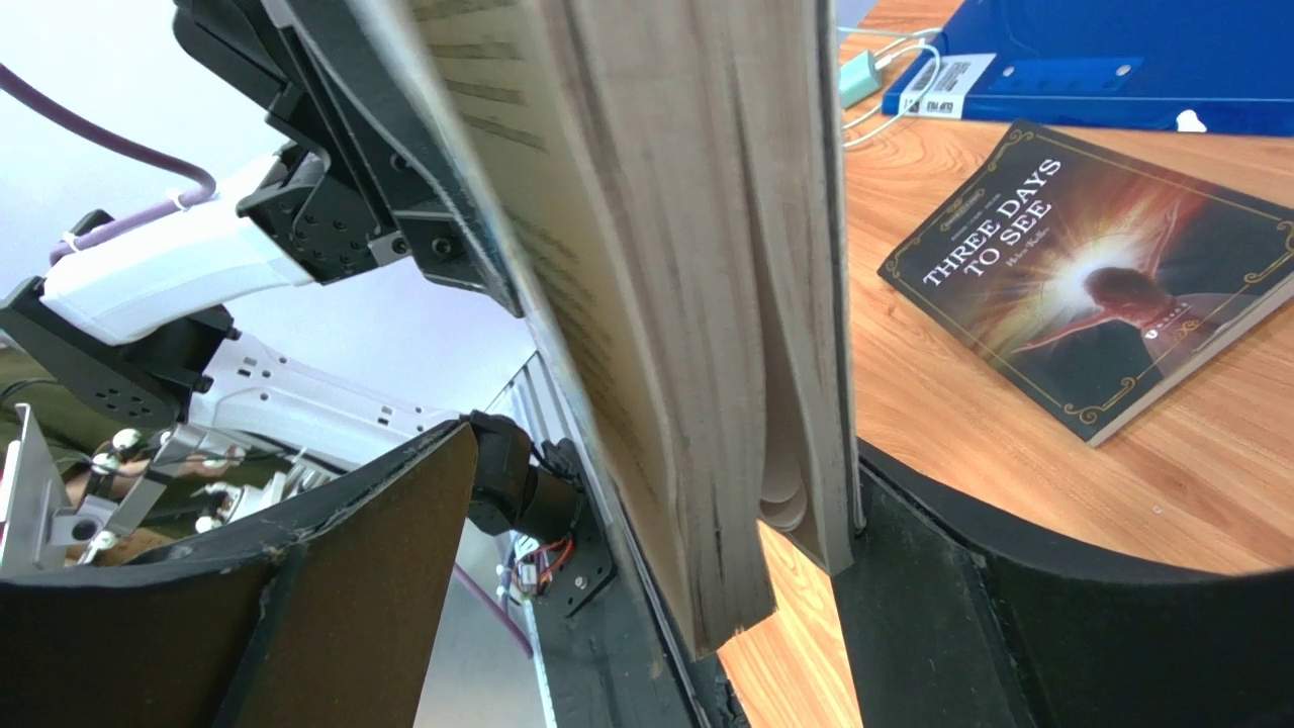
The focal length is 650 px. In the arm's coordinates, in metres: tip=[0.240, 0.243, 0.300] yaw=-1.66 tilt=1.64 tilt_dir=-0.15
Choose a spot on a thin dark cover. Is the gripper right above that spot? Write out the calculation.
Thin dark cover: at (1089, 259)
Where the gripper would land: (1055, 715)
Error right in the picture ~ 0.119 m
Error up in the picture ~ 0.222 m
Picture right, in the arm's axes = (cos(yaw), sin(yaw)) = (cos(-1.66), sin(-1.66)) = (-0.089, -0.996)
Picture up, in the arm's axes = (-sin(yaw), cos(yaw)) = (0.996, -0.089)
Move = error right * picture right + error up * picture up = 0.119 * (-0.089, -0.996) + 0.222 * (0.996, -0.089) = (0.211, -0.138) m
Target = tip + move = (0.240, 0.243) + (0.211, -0.138) = (0.451, 0.105) m
Distance to move = sqrt(0.211**2 + (-0.138)**2) = 0.252 m
Lined up (within 0.02 m)? 0.252 >= 0.02, so no
